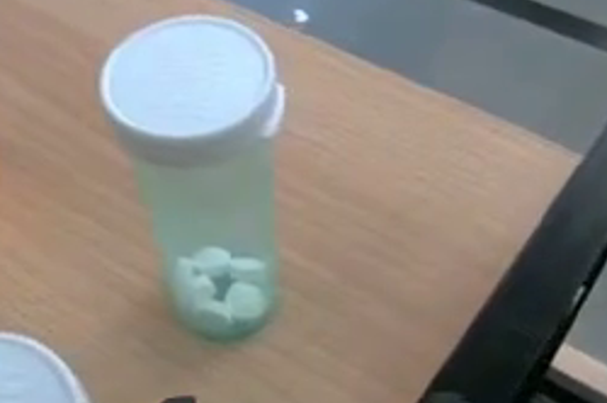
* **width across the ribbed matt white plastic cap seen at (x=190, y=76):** 0.025 metres
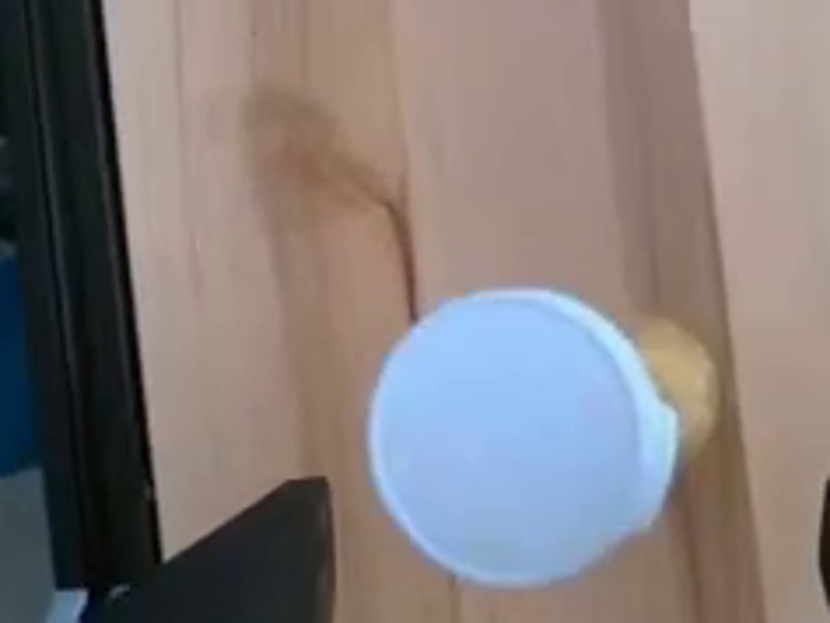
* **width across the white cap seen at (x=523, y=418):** 0.027 metres
